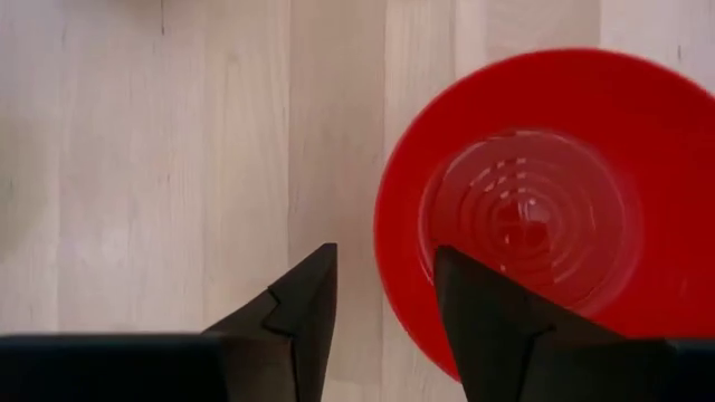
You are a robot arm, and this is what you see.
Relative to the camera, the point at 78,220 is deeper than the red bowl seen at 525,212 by 4.4 cm.
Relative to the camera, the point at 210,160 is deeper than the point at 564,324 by 11.7 cm.
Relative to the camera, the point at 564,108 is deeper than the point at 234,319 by 7.2 cm.
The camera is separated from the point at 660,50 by 14.2 cm.
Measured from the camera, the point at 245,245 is 17.4 cm away.
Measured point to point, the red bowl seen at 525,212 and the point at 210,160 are 14.7 cm apart.
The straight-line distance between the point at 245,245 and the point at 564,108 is 14.8 cm.
